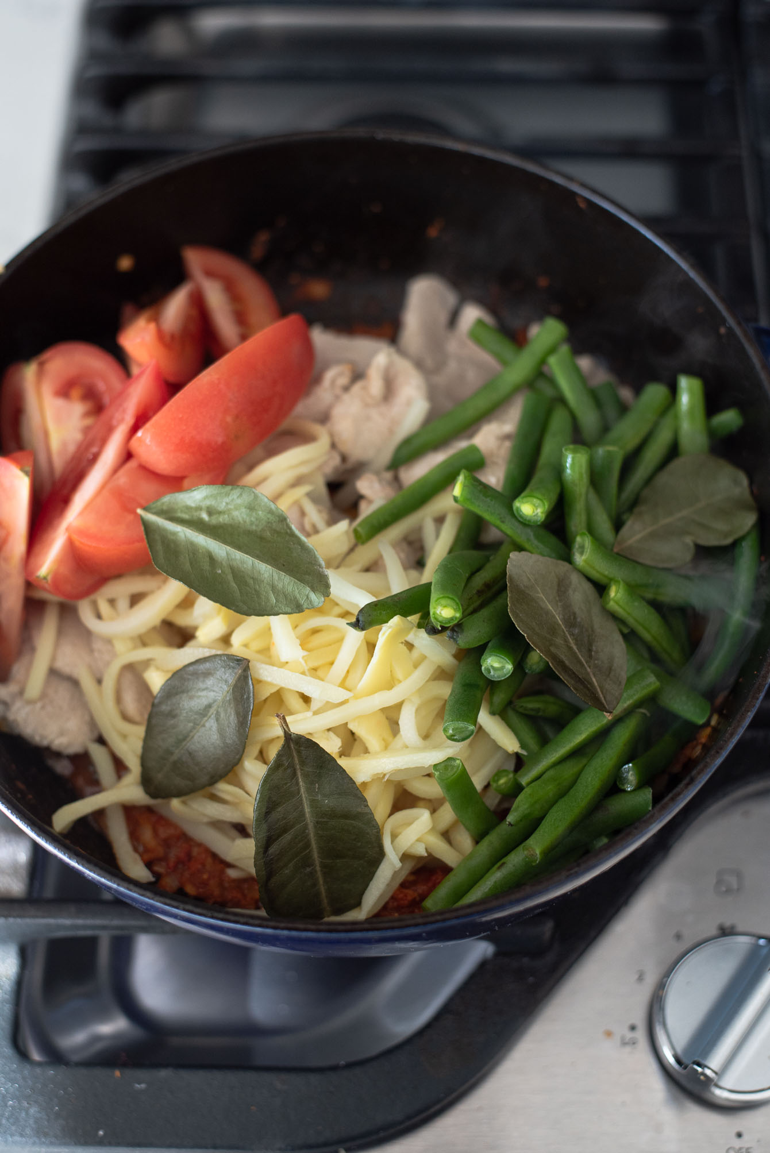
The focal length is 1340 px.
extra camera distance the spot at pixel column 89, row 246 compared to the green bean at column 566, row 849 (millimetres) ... 62
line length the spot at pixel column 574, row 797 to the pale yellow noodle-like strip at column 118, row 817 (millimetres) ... 115
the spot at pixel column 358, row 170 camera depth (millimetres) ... 386
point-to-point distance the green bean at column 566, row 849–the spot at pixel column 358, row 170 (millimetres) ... 201
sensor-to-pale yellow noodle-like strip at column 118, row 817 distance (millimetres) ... 338
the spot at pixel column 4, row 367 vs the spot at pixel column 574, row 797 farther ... spot at pixel column 4, row 367
